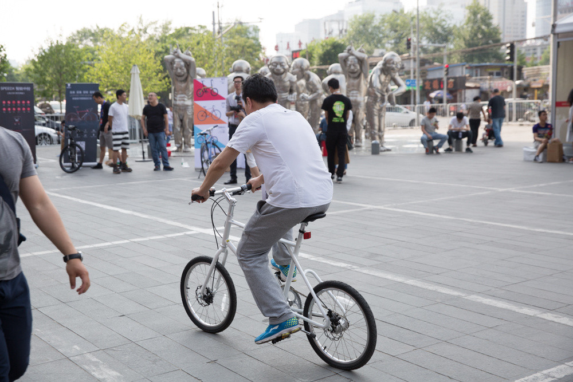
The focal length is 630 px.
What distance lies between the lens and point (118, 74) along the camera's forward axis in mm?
45000

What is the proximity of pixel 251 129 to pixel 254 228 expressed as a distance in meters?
0.57

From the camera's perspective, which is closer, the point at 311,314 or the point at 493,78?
the point at 311,314

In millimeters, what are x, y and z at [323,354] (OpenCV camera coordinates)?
(220, 975, 3744)

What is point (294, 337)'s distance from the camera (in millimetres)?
4270

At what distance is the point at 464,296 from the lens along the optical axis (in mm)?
5000

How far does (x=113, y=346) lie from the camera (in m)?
4.07

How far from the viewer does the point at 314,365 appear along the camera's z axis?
148 inches

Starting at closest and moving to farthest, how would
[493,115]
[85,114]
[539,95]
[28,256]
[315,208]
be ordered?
[315,208], [28,256], [85,114], [493,115], [539,95]

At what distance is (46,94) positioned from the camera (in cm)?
4000

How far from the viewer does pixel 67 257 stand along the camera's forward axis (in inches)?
100.0

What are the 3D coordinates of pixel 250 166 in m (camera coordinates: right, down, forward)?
(-0.63, -0.42, 10.94)

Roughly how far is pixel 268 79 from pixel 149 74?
4591 cm

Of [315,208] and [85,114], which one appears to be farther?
[85,114]

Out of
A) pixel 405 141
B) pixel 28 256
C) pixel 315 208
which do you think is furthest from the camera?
pixel 405 141

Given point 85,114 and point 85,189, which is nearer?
point 85,189

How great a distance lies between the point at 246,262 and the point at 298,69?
723 inches

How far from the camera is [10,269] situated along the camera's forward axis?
2348 mm

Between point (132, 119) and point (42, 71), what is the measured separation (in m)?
13.2

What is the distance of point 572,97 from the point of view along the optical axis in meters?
14.9

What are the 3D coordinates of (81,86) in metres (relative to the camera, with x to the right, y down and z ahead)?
(-5.33, -2.73, 16.38)

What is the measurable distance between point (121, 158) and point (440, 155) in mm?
9184

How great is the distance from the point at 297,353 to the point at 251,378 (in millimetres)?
481
